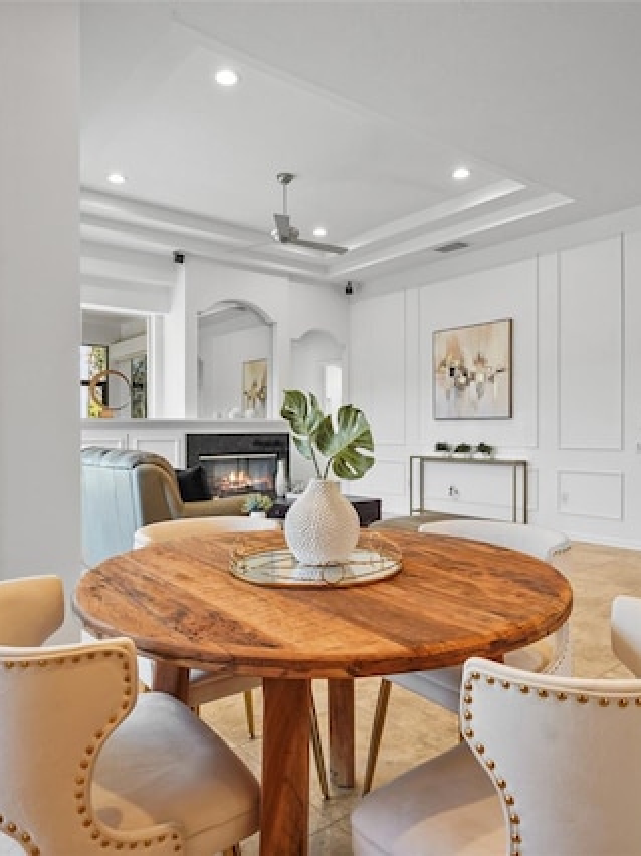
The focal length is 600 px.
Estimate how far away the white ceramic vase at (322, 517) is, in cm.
143.9
